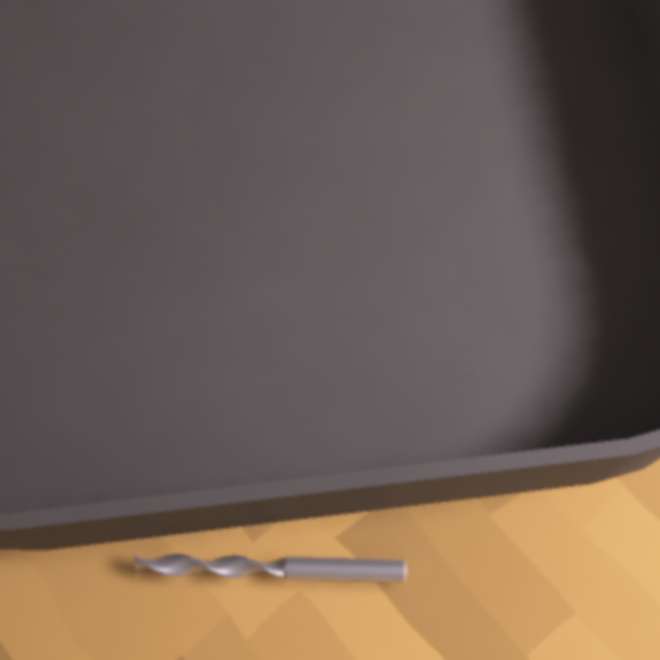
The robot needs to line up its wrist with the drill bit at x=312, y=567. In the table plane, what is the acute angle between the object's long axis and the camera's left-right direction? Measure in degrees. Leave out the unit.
1
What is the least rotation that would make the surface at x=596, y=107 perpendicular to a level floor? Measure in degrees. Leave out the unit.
90
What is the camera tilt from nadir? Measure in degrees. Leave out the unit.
18
